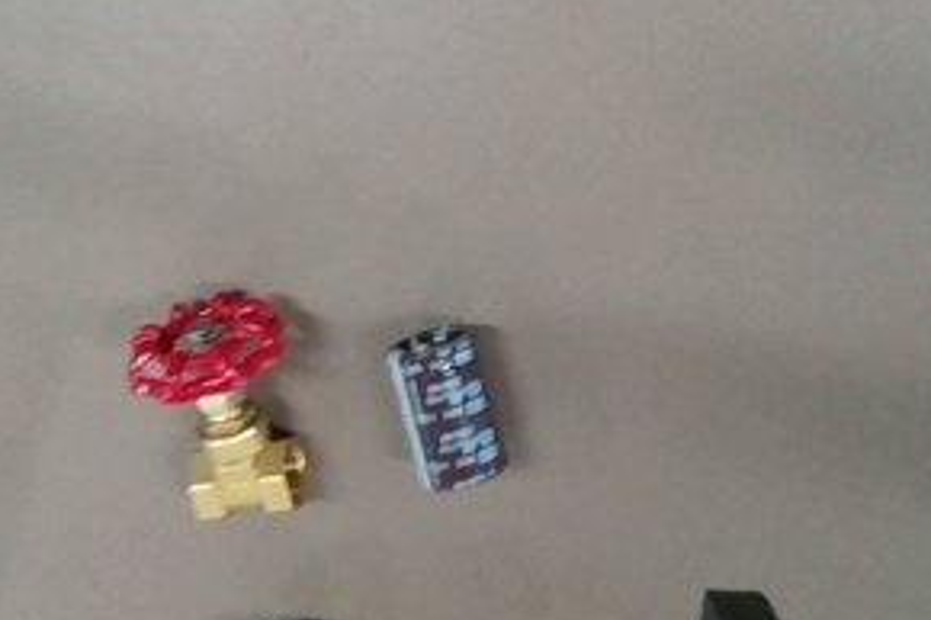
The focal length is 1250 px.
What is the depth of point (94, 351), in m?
0.437
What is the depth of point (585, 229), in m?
0.402
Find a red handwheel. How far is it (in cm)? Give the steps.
Position in the image: (219, 342)
Edge pixels: (129, 370), (280, 327)
Span in the image = √((280 - 129)² + (370 - 327)²) = 157 px
Actual span ≈ 5.0 cm
Distance from the camera = focal length × actual span / span in the image = 1250 × 5.0 / 157 = 39.8 cm
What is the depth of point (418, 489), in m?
0.426
